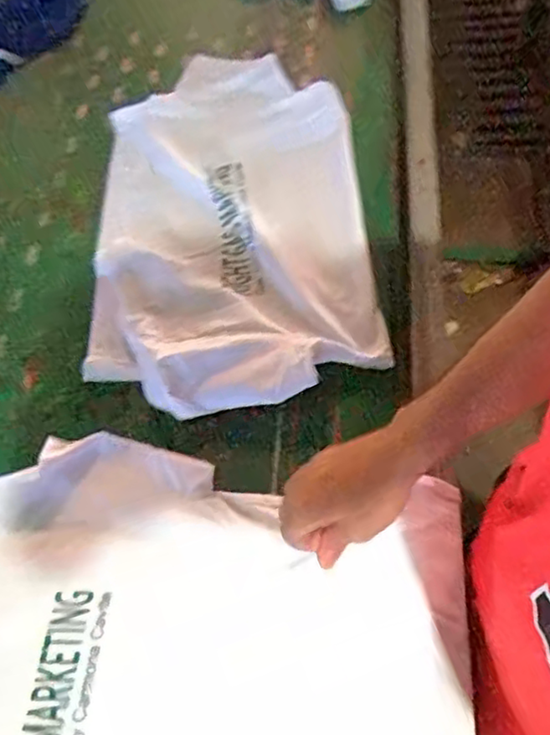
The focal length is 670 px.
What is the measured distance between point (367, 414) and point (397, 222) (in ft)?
0.960

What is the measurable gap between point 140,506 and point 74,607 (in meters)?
0.109

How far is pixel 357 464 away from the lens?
0.537 metres

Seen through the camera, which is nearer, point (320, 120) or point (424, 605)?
point (424, 605)

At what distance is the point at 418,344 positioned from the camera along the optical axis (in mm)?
806

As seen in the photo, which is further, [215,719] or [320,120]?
[320,120]

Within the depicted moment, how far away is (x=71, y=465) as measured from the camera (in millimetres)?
700

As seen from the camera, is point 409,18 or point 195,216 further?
point 409,18

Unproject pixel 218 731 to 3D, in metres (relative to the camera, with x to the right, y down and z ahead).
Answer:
(-0.046, 0.300, 0.540)

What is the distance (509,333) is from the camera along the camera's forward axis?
51.4cm

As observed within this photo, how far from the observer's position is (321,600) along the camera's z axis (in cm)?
56.9

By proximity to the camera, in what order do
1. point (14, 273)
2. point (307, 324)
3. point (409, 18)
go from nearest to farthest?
point (307, 324) → point (14, 273) → point (409, 18)

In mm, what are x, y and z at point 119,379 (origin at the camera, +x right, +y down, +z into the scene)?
(-178, 15, 788)

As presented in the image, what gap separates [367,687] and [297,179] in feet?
2.129

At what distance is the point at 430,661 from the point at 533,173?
64.6 cm

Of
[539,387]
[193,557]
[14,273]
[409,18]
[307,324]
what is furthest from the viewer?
[409,18]

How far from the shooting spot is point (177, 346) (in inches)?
29.73

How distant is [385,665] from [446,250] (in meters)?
0.543

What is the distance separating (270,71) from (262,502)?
2.255ft

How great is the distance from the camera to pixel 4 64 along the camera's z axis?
1080 mm

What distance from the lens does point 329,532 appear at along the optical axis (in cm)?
54.8

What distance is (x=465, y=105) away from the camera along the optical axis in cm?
88.5

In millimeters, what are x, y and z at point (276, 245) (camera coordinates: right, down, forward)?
(4, -154, 865)
